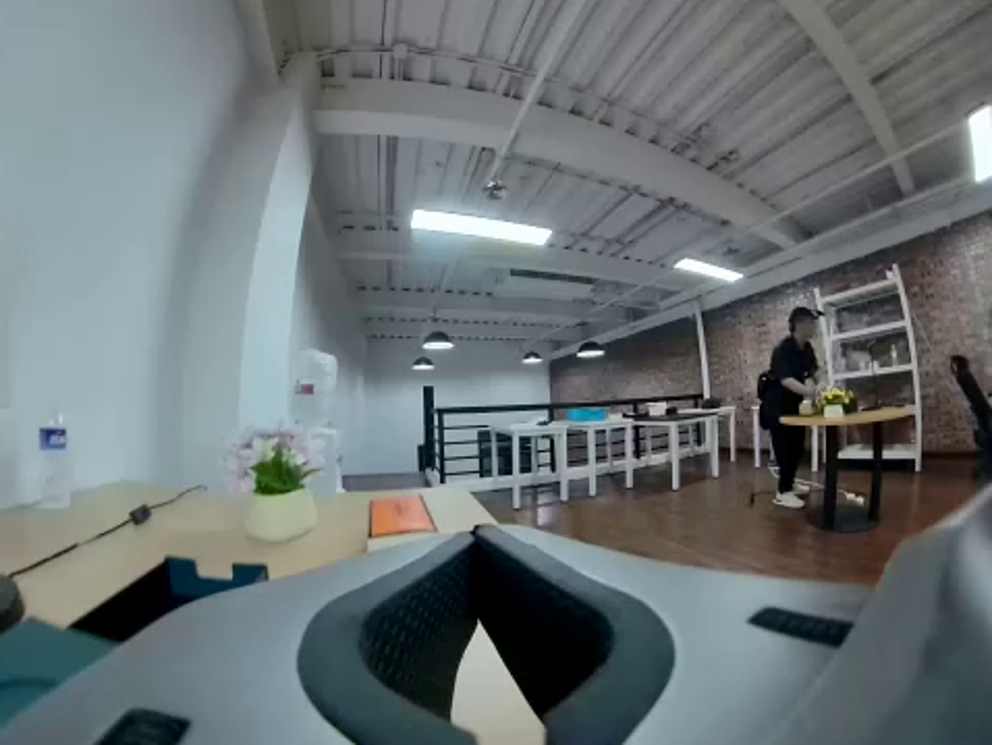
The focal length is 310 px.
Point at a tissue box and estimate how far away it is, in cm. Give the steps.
Location: (399, 515)
Endpoints: (370, 519), (430, 512)
Apparent size = √((430 − 370)² + (519 − 512)²) = 60 px
True size ≈ 7.9 cm
Distance from the camera = focal length × true size ÷ apparent size = 310 × 7.9 ÷ 60 = 40.8 cm
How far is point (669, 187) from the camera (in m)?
1.970
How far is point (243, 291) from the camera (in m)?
0.978
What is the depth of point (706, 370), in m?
4.325
